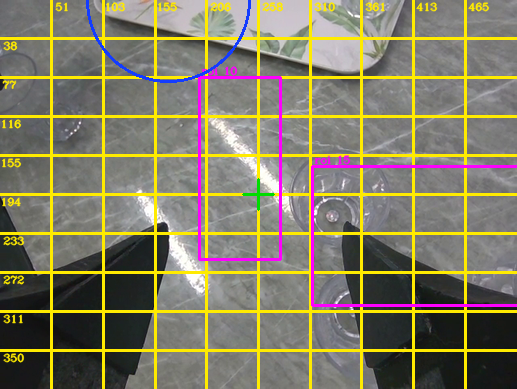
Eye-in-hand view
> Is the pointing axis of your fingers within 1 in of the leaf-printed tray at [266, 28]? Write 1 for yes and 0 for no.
0
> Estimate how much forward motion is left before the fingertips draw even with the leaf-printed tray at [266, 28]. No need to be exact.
14 in.
